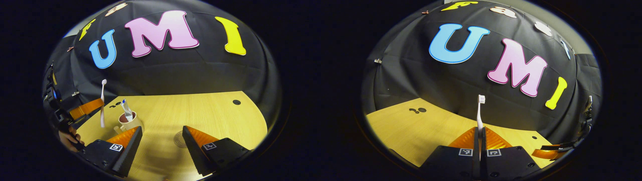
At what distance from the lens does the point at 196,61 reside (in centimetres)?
36.7

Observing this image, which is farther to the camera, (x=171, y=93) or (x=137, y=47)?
(x=171, y=93)

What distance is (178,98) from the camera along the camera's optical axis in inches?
20.37

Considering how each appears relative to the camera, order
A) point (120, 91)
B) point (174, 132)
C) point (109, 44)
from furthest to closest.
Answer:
point (120, 91) → point (109, 44) → point (174, 132)

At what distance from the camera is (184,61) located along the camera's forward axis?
38.3 cm

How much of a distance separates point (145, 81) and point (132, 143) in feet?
1.579

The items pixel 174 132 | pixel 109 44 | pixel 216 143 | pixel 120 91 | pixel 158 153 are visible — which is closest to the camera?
pixel 216 143

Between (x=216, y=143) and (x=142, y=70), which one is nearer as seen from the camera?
(x=216, y=143)

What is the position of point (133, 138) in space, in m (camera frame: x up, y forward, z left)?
(-0.078, 0.098, 0.041)

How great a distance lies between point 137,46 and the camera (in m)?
0.362

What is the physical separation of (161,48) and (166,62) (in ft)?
0.312

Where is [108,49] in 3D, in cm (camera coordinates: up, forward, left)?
(33.2, 37.7, 34.6)

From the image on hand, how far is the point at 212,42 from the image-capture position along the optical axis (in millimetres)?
271

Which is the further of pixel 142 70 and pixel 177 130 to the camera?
pixel 142 70

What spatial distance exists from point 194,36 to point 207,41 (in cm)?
7.6

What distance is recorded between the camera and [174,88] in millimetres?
526

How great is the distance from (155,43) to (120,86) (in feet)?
1.554

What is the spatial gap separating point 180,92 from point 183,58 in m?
0.261

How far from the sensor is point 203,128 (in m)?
0.257

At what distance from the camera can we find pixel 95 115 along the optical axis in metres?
0.463

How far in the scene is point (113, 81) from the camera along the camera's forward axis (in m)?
0.585

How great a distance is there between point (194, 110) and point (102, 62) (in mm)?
717

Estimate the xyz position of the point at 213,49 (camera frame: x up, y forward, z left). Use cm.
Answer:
(26.1, 29.6, -27.9)
